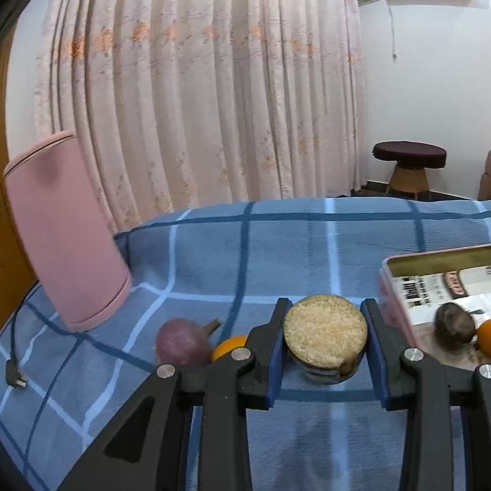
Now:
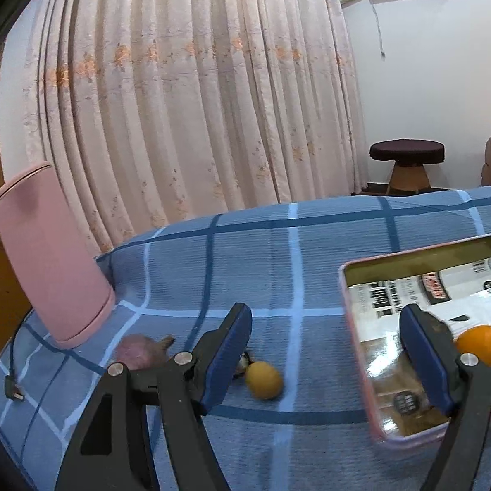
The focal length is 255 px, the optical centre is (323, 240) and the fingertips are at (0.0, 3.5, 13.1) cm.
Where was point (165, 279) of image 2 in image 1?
[193, 263]
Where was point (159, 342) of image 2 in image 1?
[203, 327]
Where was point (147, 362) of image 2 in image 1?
[195, 347]
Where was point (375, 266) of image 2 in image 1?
[410, 262]
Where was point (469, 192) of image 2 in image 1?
[483, 204]
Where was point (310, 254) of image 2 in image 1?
[346, 248]
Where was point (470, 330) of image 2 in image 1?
[490, 320]
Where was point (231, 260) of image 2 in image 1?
[267, 248]
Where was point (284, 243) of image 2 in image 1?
[322, 236]
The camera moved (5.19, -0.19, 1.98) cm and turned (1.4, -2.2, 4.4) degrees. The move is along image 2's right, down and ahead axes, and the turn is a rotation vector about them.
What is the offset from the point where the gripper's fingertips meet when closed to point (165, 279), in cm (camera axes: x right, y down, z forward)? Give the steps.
Same point in image 1: (193, 263)
Lens distortion: too large to triangulate
Depth ≈ 27.4 cm
Right of the camera ≈ -20.0 cm
Down from the camera ≈ 4.9 cm
Offset = (right, down, depth) - fingertips = (-20.0, 4.9, 27.4) - (0.0, 3.5, 13.1) = (-20.0, 1.4, 14.3) cm
Would the fingertips close on that exact spot? no
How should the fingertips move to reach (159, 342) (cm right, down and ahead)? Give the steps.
Same point in image 1: (203, 327)
Lens distortion: too large to triangulate
Depth ≈ 16.9 cm
Right of the camera ≈ -13.9 cm
Down from the camera ≈ 8.6 cm
Offset = (right, down, depth) - fingertips = (-13.9, 8.6, 16.9) - (0.0, 3.5, 13.1) = (-13.9, 5.1, 3.8) cm
Would the fingertips close on that exact spot? no
